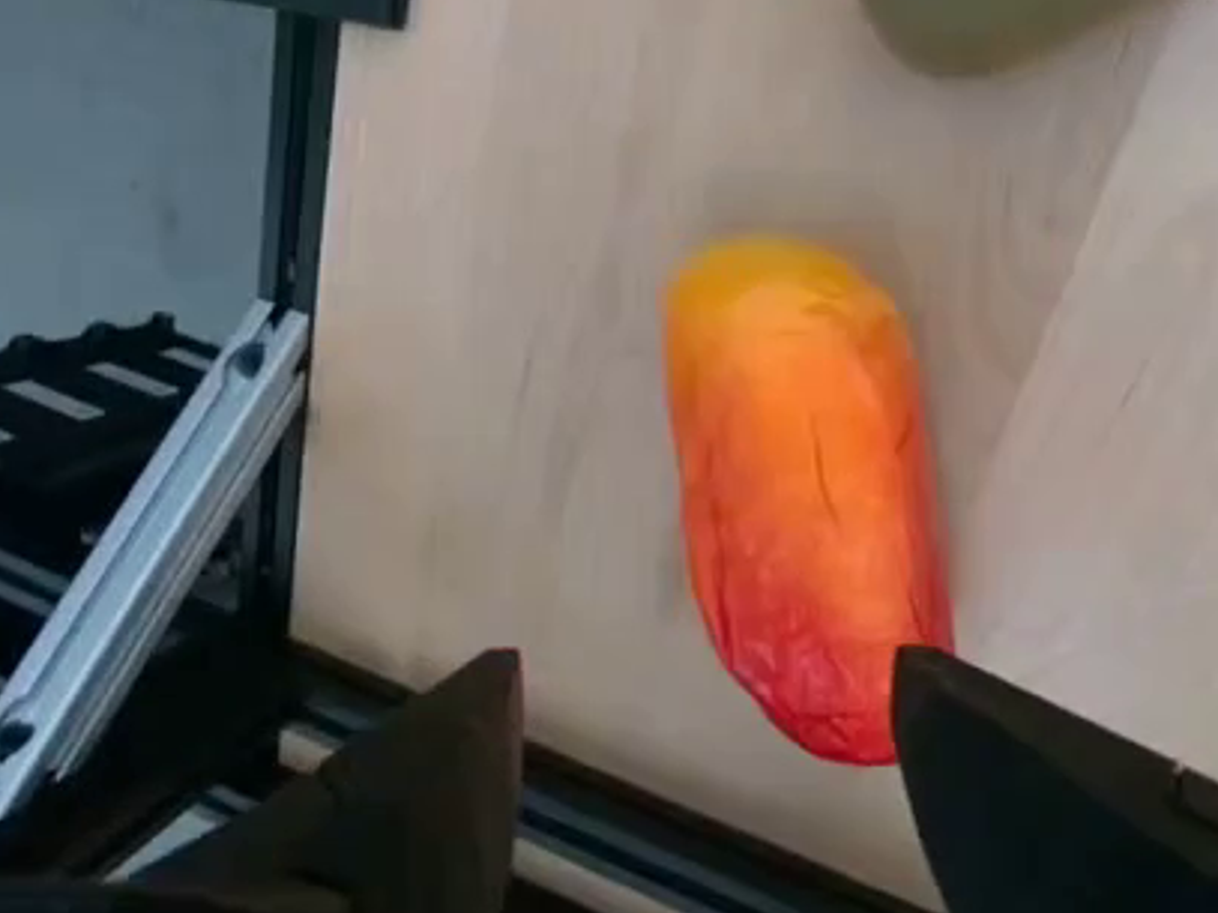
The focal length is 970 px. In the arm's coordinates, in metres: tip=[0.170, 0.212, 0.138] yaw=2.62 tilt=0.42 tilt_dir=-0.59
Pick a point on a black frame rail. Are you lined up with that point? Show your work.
Black frame rail: at (285, 202)
Going straight down, the gripper lands at: (848, 487)
Offset right in the image ≈ -0.167 m
Offset up in the image ≈ 0.049 m
Image right, in the arm's axes = (cos(yaw), sin(yaw)) = (cos(2.62), sin(2.62)) = (-0.867, 0.498)
Image up, in the arm's axes = (-sin(yaw), cos(yaw)) = (-0.498, -0.867)
Move = offset right × image right + offset up × image up = -0.167 × (-0.867, 0.498) + 0.049 × (-0.498, -0.867) = (0.120, -0.126) m
Goal = tip + move = (0.170, 0.212) + (0.120, -0.126) = (0.290, 0.086) m
Distance to move = √(0.120² + (-0.126)²) = 0.174 m
Lined up (within 0.02 m)? 0.174 ≥ 0.02, so no
